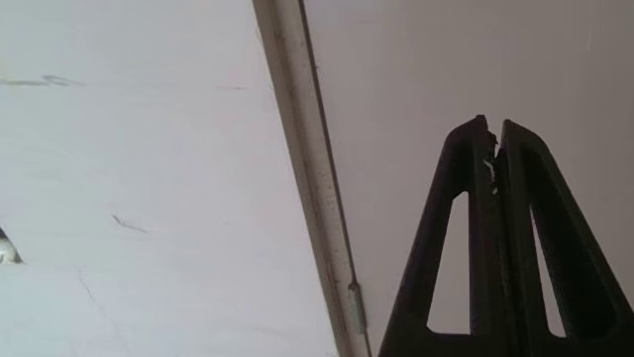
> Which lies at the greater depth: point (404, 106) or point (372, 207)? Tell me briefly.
Point (372, 207) is the more distant one.
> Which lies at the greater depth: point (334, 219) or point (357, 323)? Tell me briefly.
Point (357, 323) is the more distant one.
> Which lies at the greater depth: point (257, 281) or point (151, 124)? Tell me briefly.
Point (257, 281) is the more distant one.
